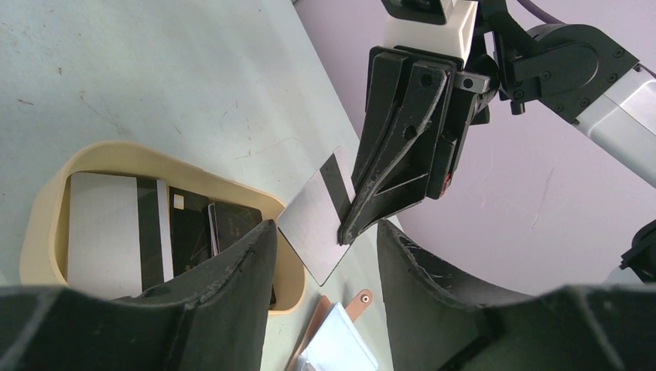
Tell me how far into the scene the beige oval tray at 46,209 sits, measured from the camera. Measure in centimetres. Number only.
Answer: 15.9
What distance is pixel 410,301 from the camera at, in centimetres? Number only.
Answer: 8.5
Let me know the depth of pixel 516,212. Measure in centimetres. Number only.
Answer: 68.3
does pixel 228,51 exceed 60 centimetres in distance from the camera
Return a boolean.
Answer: false
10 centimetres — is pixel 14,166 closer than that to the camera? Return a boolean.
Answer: false
